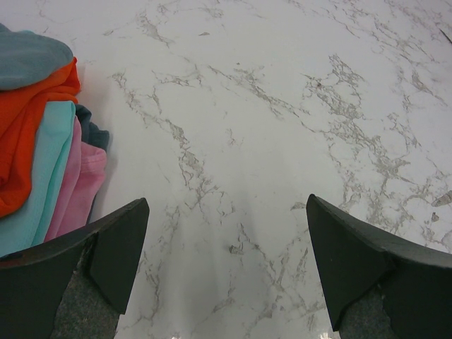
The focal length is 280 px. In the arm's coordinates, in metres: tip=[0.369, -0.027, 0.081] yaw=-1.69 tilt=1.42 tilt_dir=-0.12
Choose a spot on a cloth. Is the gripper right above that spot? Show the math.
Cloth: at (22, 229)
Going straight down, the gripper lands at: (226, 243)
Error right in the image ≈ -0.104 m
Error up in the image ≈ -0.014 m, ignoring height (the point only appears above the landing spot because of the viewpoint)
Image right, in the arm's axes = (cos(yaw), sin(yaw)) = (cos(-1.69), sin(-1.69)) = (-0.119, -0.993)
Image up, in the arm's axes = (-sin(yaw), cos(yaw)) = (0.993, -0.119)
Move = error right × image right + error up × image up = -0.104 × (-0.119, -0.993) + (-0.014) × (0.993, -0.119) = (-0.002, 0.105) m
New position = tip + move = (0.369, -0.027) + (-0.002, 0.105) = (0.367, 0.078) m
Length of the move = √((-0.002)² + 0.105²) = 0.105 m
Lined up (within 0.02 m)? 0.105 ≥ 0.02, so no
